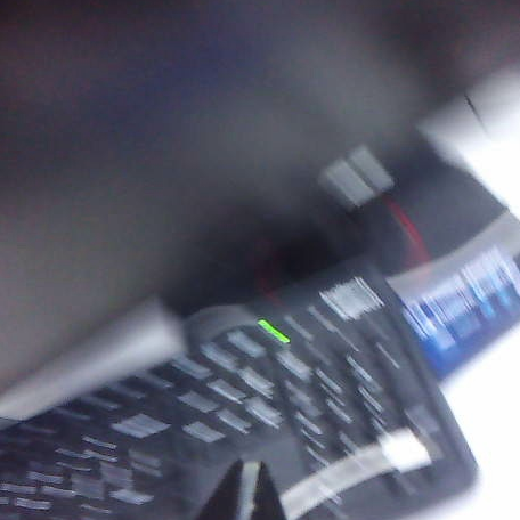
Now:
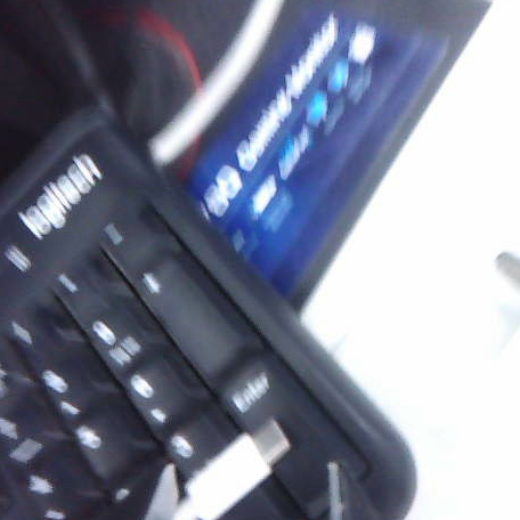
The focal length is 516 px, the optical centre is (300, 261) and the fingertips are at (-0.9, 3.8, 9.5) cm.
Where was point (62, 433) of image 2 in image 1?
[329, 411]
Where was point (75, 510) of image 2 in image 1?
[328, 446]
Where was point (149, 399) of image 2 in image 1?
[380, 413]
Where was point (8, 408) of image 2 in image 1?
[309, 390]
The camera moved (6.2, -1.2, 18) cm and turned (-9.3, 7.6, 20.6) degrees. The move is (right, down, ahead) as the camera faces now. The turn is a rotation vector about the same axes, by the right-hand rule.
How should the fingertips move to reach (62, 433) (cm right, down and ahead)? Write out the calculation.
Same point in image 1: (329, 411)
Lens distortion: small
With the camera's turn undone = (329, 411) rotated by (9.3, -7.6, -20.6) degrees = (296, 318)
Disparity in x = 296 − 62 = 234 px
Pixels from centre = 296 − 300 = -4 px
Depth = (focal length × move right − pixels from centre × move ahead) ÷ disparity = (516 × 6.2 − (-4) × 18) ÷ 234 = (3199.2 − (-72)) ÷ 234 = 3271.2 ÷ 234 = 14.0 cm
Right of the camera = (x − centre x) × depth ÷ focal length = (62 − 300) × 14.0 ÷ 516 = -6.5 cm
Down from the camera = (y − centre y) × depth ÷ focal length = (433 − 261) × 14.0 ÷ 516 = 4.7 cm
From the fingertips = (right, down, depth) − fingertips = (-6.5, 4.7, 14.0) − (-0.9, 3.8, 9.5) = (-5.6, 0.9, 4.5) cm
Is that point where the fingertips would close? no
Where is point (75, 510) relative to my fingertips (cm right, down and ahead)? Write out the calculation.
Same point in image 1: (328, 446)
Lens distortion: small
With the camera's turn undone = (328, 446) rotated by (9.3, -7.6, -20.6) degrees = (307, 348)
Disparity in x = 307 − 75 = 232 px
Pixels from centre = 307 − 300 = 7 px
Depth = (focal length × move right − pixels from centre × move ahead) ÷ disparity = (516 × 6.2 − 7 × 18) ÷ 232 = (3199.2 − 126) ÷ 232 = 3073.2 ÷ 232 = 13.2 cm
Right of the camera = (x − centre x) × depth ÷ focal length = (75 − 300) × 13.2 ÷ 516 = -5.8 cm
Down from the camera = (y − centre y) × depth ÷ focal length = (510 − 261) × 13.2 ÷ 516 = 6.4 cm
From the fingertips = (right, down, depth) − fingertips = (-5.8, 6.4, 13.2) − (-0.9, 3.8, 9.5) = (-4.9, 2.6, 3.7) cm
Is that point where the fingertips would close? no
